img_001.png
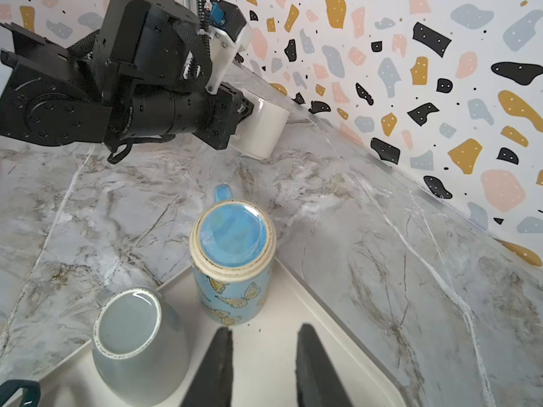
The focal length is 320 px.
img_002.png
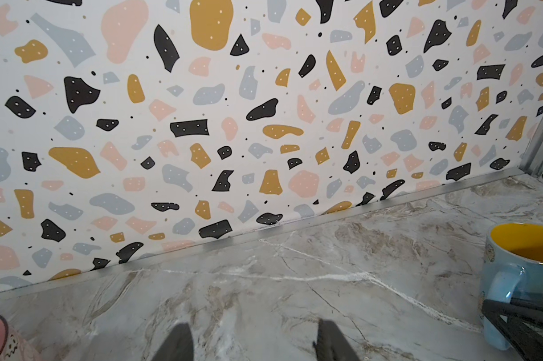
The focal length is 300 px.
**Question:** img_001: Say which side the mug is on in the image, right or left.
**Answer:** Left.

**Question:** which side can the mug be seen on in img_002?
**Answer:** Right.

